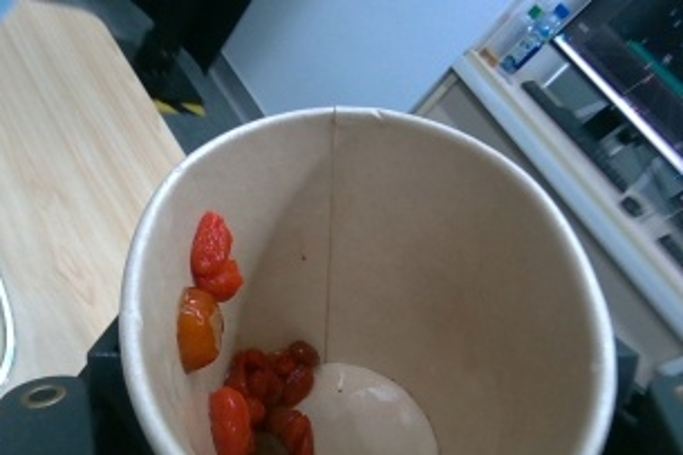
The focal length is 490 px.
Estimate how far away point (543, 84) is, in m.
1.822
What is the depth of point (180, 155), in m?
0.570
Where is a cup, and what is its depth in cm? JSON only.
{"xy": [361, 326], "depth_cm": 15.2}
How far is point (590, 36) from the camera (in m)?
1.505
